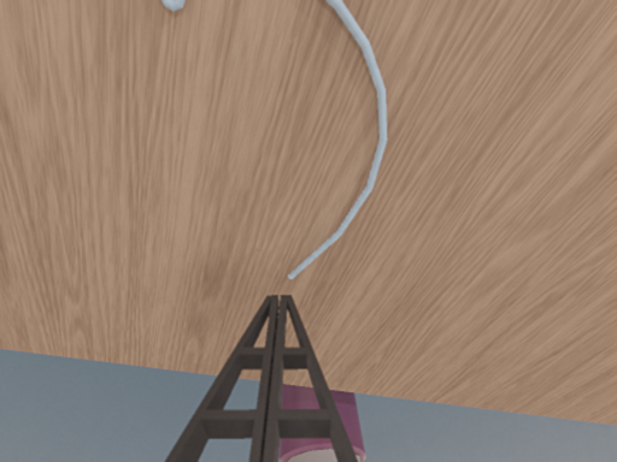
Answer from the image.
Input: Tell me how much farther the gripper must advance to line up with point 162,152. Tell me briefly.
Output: 6.0cm from the fingertips.
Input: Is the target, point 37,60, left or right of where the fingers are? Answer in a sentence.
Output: I'd say left.
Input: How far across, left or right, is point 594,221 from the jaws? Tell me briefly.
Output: 17.1cm to the right or so.
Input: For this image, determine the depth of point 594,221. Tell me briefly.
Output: Close to 18.0cm.
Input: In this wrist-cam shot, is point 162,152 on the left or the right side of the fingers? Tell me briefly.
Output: Left, no doubt.
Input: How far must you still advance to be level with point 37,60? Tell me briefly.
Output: 5.7cm in the pointing direction.
